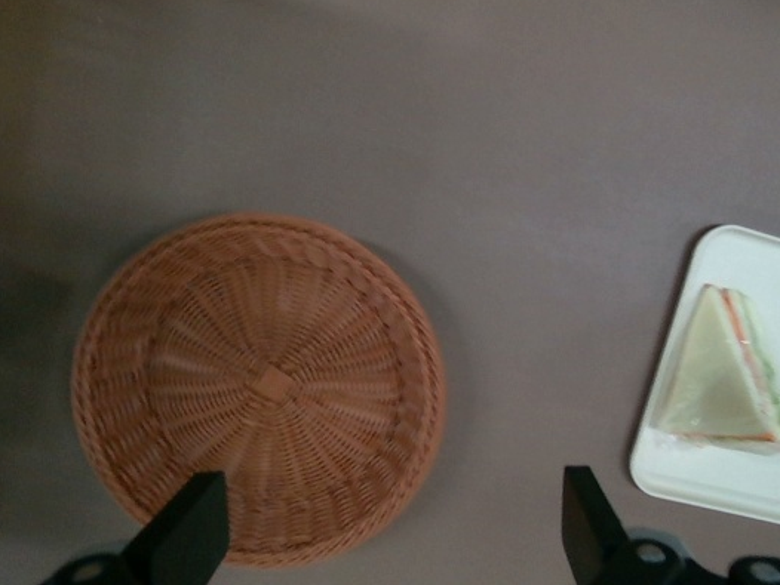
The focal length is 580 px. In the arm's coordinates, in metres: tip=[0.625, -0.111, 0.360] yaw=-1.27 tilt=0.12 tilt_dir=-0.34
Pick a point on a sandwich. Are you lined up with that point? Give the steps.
Sandwich: pixel (724, 399)
Going straight down, the gripper lands at: (431, 315)
Offset right in the picture: about 0.255 m
Offset up in the picture: about -0.075 m
Picture right, in the arm's axes = (cos(yaw), sin(yaw)) = (cos(-1.27), sin(-1.27)) = (0.296, -0.955)
Picture up, in the arm's axes = (-sin(yaw), cos(yaw)) = (0.955, 0.296)
Move = offset right * picture right + offset up * picture up = 0.255 * (0.296, -0.955) + (-0.075) * (0.955, 0.296) = (0.004, -0.266) m
Target = tip + move = (0.625, -0.111) + (0.004, -0.266) = (0.629, -0.377) m
Length of the move = sqrt(0.004^2 + (-0.266)^2) = 0.266 m
Lined up (within 0.02 m)? 0.266 >= 0.02, so no
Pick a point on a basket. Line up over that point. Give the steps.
Basket: pixel (255, 350)
Going straight down, the gripper lands at: (431, 315)
Offset right in the picture: about -0.152 m
Offset up in the picture: about -0.025 m
Picture right, in the arm's axes = (cos(yaw), sin(yaw)) = (cos(-1.27), sin(-1.27)) = (0.296, -0.955)
Picture up, in the arm's axes = (-sin(yaw), cos(yaw)) = (0.955, 0.296)
Move = offset right * picture right + offset up * picture up = -0.152 * (0.296, -0.955) + (-0.025) * (0.955, 0.296) = (-0.069, 0.138) m
Target = tip + move = (0.625, -0.111) + (-0.069, 0.138) = (0.556, 0.027) m
Length of the move = sqrt((-0.069)^2 + 0.138^2) = 0.154 m
Already lined up (within 0.02 m)? 0.154 >= 0.02, so no
